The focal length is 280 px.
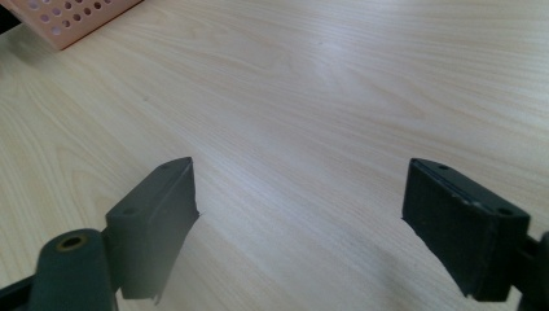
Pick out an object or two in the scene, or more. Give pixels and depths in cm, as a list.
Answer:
- basket [78,20]: 35.8 cm

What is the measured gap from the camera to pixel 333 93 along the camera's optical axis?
8.06 inches

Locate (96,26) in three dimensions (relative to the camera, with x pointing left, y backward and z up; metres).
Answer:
(0.237, -0.373, 0.172)

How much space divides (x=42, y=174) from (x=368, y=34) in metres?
0.290

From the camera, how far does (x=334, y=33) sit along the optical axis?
0.250m

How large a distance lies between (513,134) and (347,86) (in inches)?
4.00

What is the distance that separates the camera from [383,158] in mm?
164

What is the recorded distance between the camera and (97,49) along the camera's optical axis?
13.30 inches

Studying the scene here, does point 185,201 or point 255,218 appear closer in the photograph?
point 185,201

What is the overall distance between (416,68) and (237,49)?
156 mm

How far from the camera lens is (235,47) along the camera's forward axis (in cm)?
27.1

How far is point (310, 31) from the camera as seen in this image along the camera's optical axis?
260 millimetres

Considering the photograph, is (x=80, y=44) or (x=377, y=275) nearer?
(x=377, y=275)

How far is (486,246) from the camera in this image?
0.207 ft

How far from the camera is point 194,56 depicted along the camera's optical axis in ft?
0.910

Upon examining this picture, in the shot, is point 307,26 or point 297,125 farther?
point 307,26

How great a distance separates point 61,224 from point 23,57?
32.5 centimetres

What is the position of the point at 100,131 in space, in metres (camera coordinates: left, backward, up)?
(0.148, -0.238, 0.020)
